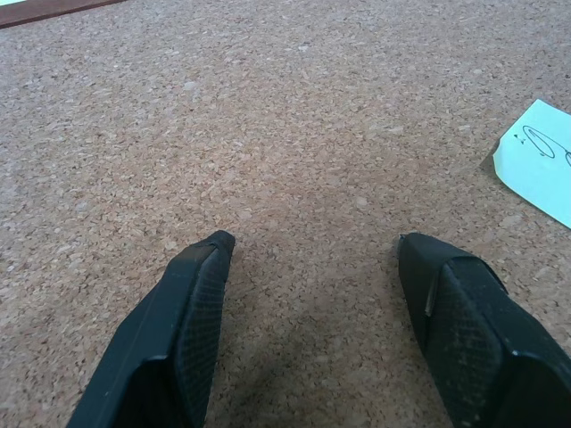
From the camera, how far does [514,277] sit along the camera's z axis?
0.318ft

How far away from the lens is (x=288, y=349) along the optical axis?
0.088m

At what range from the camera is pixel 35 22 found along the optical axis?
0.167 metres

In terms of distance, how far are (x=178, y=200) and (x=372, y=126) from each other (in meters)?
0.073

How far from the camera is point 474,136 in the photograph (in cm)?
12.5

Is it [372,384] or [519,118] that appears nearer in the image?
[372,384]

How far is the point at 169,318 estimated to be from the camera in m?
0.067

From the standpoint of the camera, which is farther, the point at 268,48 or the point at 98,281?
the point at 268,48

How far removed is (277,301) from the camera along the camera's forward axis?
9.5 cm

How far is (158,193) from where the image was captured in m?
0.114

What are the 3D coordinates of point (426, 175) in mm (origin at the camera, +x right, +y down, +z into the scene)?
(47, -14, 116)

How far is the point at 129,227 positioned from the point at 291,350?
0.200ft

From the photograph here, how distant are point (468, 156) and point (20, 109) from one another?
6.69 inches

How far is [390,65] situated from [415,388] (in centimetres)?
12.3

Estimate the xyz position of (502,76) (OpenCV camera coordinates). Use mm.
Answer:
(89, -58, 142)

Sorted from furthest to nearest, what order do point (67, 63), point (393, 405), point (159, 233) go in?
point (67, 63) > point (159, 233) > point (393, 405)

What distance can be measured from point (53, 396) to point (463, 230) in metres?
0.118

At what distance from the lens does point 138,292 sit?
0.097 m

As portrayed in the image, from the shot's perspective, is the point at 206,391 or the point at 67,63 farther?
the point at 67,63

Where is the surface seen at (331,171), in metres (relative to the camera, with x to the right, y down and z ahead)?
(0.015, -0.015, 0.117)

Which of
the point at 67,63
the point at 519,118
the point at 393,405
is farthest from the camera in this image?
the point at 67,63

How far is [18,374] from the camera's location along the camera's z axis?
0.086 m

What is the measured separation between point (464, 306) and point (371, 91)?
9.6 cm
